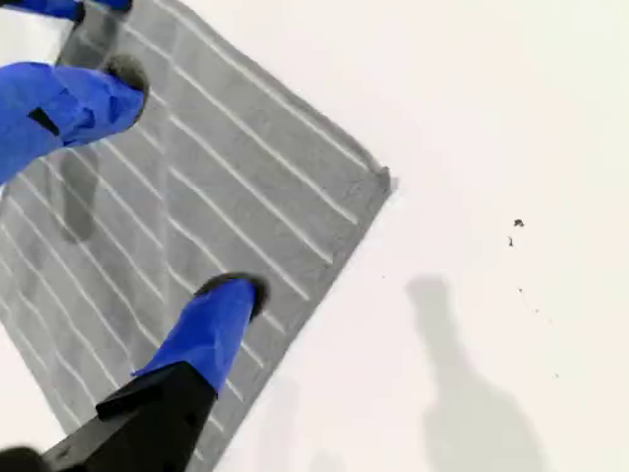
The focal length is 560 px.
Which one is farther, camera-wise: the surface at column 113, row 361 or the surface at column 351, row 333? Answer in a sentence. The surface at column 113, row 361 is further.
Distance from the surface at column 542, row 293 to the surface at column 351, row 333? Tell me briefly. Roughly 8.8 cm.
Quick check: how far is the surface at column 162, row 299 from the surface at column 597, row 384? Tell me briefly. Around 22.5 cm, point to point.
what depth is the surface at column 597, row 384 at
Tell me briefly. Roughly 22.6 cm.
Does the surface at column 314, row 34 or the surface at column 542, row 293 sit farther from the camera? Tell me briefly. Farther: the surface at column 314, row 34
